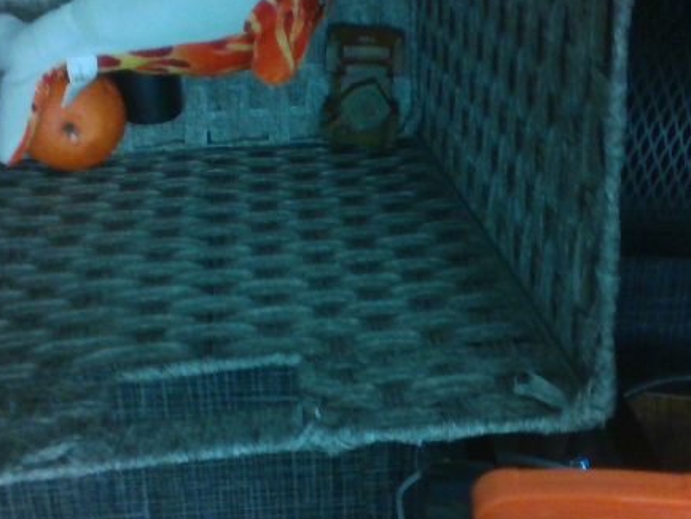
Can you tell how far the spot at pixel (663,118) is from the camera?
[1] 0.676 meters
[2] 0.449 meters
1
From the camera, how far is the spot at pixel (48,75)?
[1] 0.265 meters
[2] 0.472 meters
2
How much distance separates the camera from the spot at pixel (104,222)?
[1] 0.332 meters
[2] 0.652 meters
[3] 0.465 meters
3
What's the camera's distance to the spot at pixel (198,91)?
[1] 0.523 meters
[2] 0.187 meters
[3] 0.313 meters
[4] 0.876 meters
1
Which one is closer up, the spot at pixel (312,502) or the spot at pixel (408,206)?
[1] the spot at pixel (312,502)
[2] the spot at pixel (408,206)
2
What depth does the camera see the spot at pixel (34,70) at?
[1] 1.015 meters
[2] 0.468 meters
2
